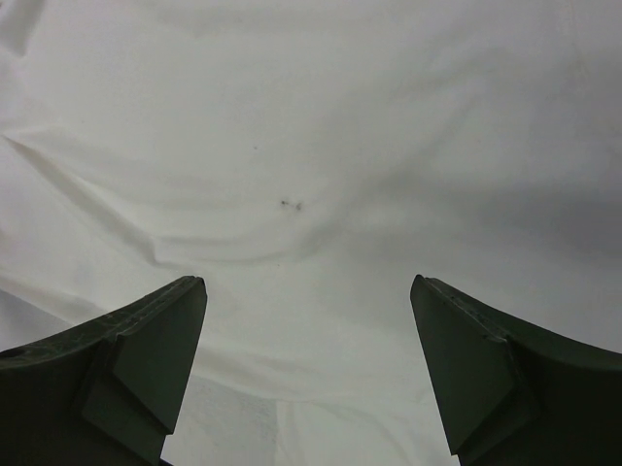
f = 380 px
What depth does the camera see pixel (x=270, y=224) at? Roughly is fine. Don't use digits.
Two hundred thirty-five millimetres.
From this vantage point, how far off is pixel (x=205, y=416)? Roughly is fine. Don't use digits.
Three hundred twenty-five millimetres.
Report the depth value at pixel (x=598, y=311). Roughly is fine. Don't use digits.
One hundred seventy-two millimetres.
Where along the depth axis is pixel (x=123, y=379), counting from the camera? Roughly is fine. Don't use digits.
Eighty-five millimetres.
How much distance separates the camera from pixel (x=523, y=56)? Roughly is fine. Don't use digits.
One hundred fifty-six millimetres.
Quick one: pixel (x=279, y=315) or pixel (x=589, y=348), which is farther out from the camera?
Pixel (x=279, y=315).
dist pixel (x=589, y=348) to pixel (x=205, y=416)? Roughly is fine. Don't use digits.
Three hundred eighteen millimetres.
